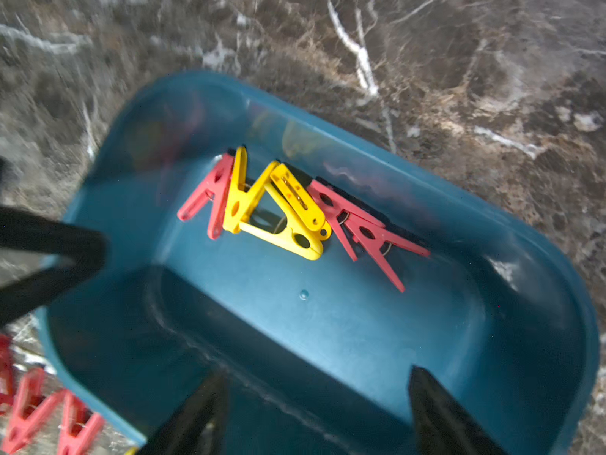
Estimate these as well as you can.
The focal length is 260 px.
Question: Scanning the photo from top to bottom, which of the red peg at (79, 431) or the yellow clothespin at (286, 182) would you reach last?
Answer: the red peg

Question: Sweeping a ruler's edge top-to-bottom across the picture, which object does it meet first, the red peg or the red clothespin at (213, 188)?
Answer: the red clothespin

Question: If a cloth were dragged sideways across the view toward the right, which would be the final one it met, the red peg or the yellow clothespin at (286, 182)?
Answer: the yellow clothespin

Question: If this photo were flipped top-to-bottom, would the red clothespin at (213, 188) appear to the left or right of the red peg?
Answer: right

Question: In a left-right flipped copy of this image, is the red clothespin at (213, 188) to the right or left of the gripper?
Answer: right

